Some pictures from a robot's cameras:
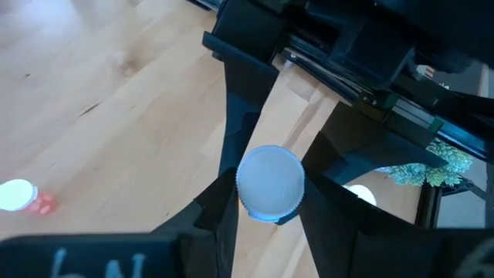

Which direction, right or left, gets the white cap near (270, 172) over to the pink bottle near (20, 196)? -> Left.
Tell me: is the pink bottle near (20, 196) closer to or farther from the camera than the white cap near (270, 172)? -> Farther.
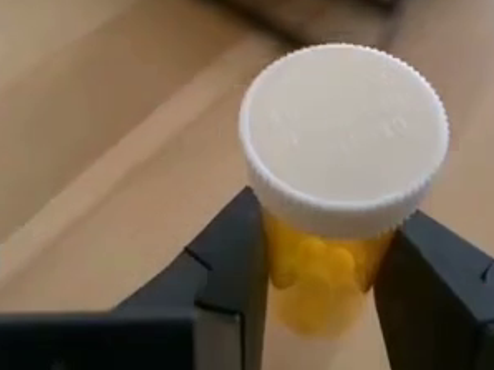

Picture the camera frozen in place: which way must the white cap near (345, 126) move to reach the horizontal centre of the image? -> Left.
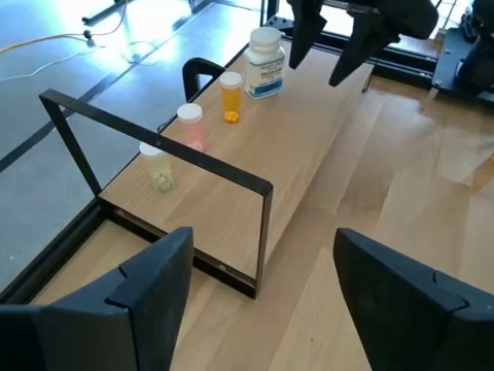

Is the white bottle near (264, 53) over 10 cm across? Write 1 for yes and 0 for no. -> 0
